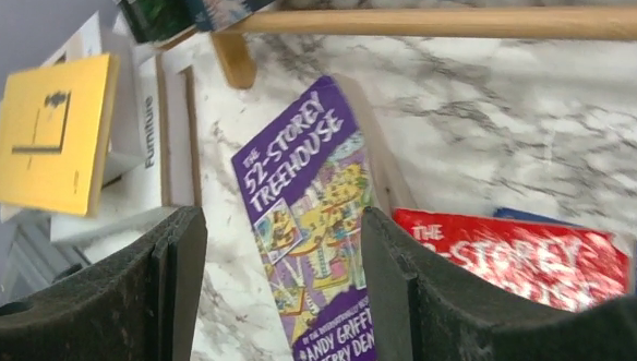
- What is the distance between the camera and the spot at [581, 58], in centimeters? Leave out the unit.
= 29.0
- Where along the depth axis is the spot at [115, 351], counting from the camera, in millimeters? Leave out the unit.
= 77
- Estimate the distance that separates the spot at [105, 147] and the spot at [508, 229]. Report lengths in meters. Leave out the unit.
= 0.338
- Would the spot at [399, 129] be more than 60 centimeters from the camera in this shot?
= Nope.
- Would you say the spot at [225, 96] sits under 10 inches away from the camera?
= Nope.
